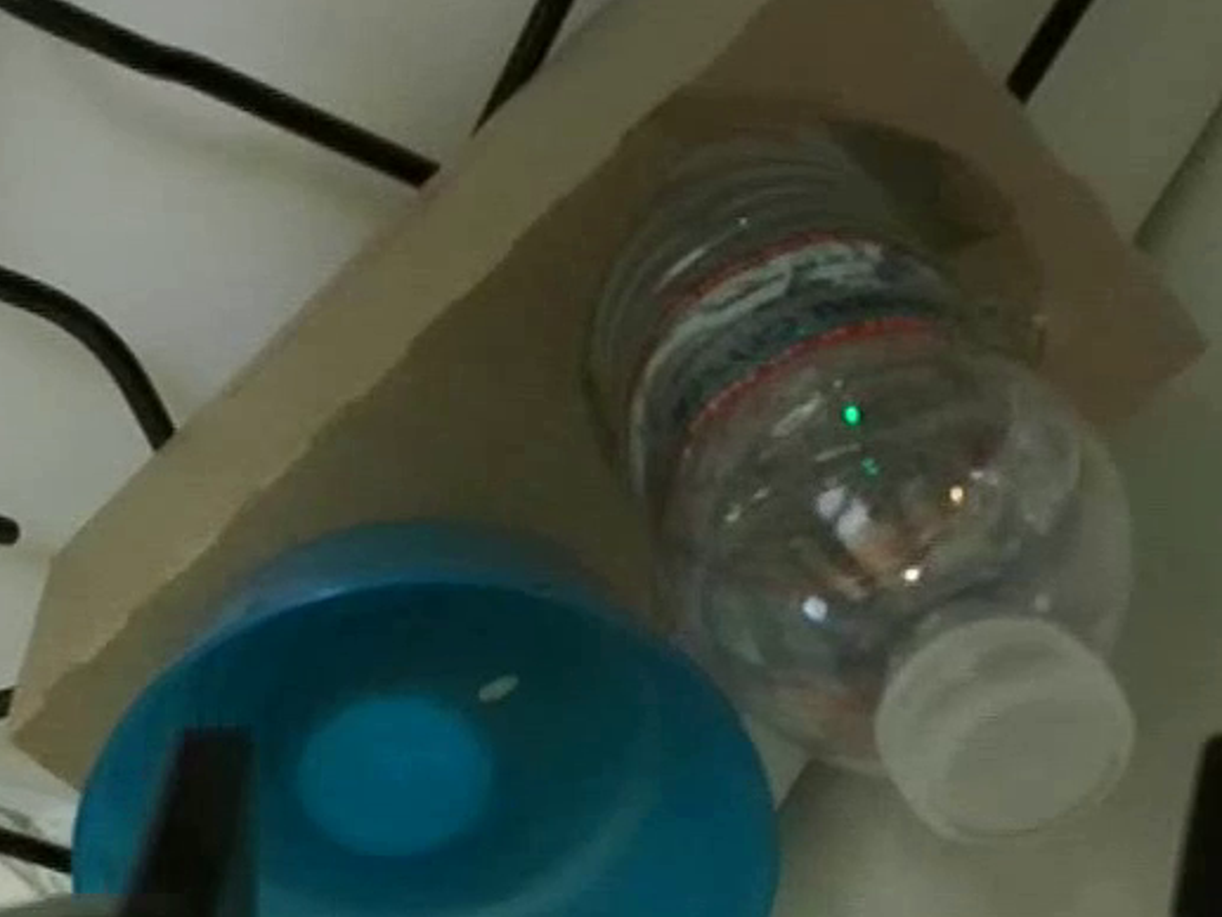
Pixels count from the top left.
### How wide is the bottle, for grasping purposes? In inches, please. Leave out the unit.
2.6

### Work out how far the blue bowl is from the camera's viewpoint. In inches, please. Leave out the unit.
13.6

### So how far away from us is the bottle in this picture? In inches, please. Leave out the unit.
9.6

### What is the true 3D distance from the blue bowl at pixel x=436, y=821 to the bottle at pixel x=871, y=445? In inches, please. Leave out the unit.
5.3

